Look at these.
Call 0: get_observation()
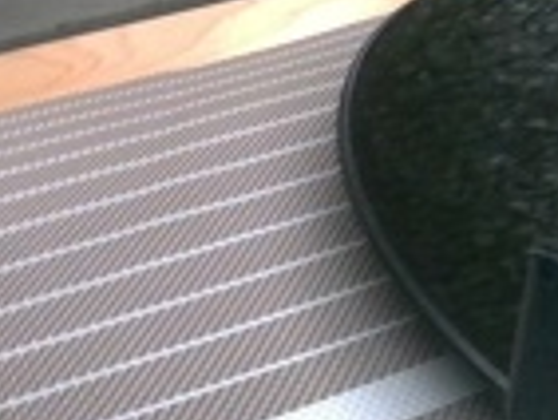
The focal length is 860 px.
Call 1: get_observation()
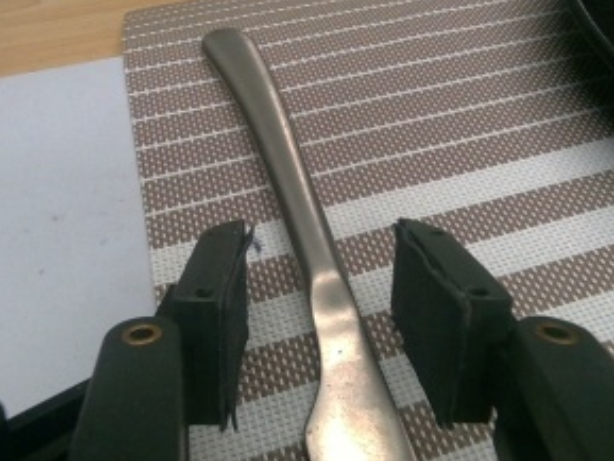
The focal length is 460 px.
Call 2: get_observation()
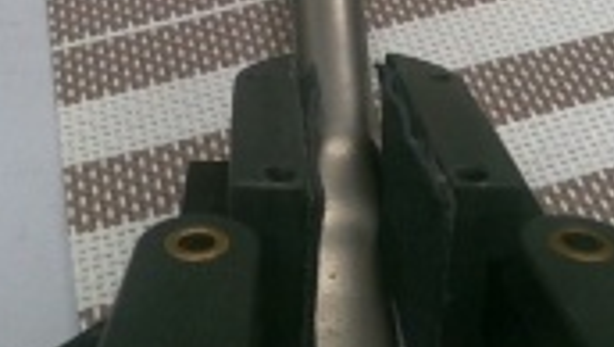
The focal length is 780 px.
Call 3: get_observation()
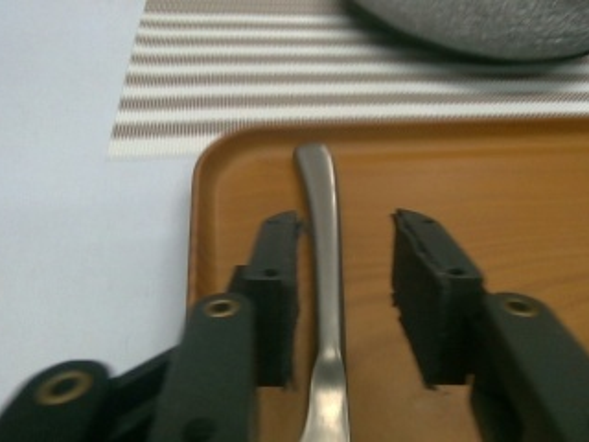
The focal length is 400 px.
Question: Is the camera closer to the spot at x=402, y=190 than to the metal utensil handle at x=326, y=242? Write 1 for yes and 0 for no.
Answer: 0

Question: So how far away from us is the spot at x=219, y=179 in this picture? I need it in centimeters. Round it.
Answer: Roughly 18 cm

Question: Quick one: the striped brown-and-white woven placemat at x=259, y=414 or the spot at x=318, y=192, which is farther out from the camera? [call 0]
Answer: The spot at x=318, y=192

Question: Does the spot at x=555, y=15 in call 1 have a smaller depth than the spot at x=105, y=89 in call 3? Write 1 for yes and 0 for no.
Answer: 1

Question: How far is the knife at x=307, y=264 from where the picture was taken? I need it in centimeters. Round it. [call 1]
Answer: Roughly 11 cm

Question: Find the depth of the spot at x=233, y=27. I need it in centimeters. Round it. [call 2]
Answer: Roughly 13 cm

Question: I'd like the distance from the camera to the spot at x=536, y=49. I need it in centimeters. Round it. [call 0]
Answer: Roughly 27 cm

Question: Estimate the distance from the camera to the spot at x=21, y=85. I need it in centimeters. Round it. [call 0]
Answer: Roughly 29 cm

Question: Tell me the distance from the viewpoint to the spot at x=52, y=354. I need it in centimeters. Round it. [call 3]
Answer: Roughly 13 cm

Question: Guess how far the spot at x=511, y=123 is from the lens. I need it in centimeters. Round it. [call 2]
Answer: Roughly 12 cm

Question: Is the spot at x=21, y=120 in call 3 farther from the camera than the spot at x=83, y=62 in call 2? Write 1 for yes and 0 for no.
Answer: 1

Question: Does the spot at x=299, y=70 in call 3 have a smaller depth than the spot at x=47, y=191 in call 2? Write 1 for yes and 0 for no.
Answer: 0

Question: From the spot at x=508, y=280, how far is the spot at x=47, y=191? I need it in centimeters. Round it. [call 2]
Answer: Roughly 7 cm

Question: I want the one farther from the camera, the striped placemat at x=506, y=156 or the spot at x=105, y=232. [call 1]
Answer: The striped placemat at x=506, y=156

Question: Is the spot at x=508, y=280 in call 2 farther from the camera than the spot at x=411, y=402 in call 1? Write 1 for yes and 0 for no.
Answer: 0

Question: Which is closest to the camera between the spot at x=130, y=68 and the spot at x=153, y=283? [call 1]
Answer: The spot at x=153, y=283

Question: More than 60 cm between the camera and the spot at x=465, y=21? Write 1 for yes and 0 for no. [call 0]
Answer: 0

